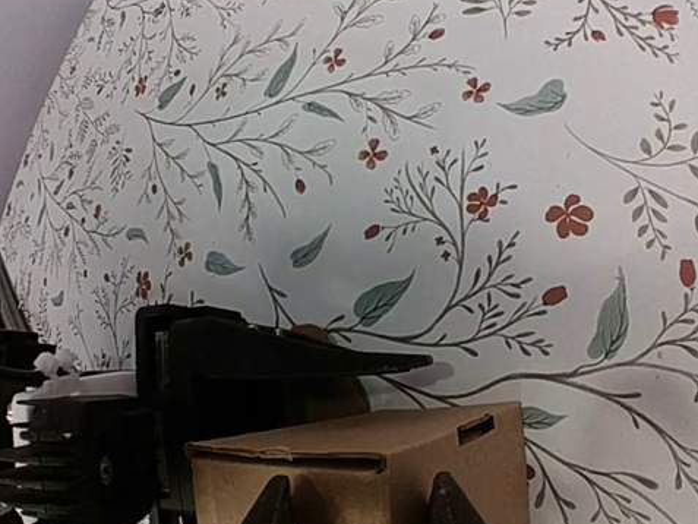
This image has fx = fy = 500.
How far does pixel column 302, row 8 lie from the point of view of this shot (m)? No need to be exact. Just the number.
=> 0.27
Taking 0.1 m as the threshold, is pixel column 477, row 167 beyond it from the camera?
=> Yes.
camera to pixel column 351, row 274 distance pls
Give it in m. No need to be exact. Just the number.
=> 0.22
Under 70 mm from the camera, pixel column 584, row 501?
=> No.
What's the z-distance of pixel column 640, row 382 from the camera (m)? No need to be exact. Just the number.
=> 0.15
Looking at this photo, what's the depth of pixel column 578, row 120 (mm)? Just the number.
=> 172
